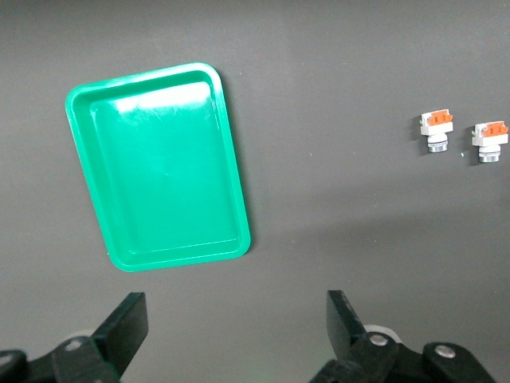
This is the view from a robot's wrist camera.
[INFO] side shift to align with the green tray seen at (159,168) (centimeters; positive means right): -16
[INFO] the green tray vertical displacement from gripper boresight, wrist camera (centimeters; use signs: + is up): 7
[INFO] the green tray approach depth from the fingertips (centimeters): 39
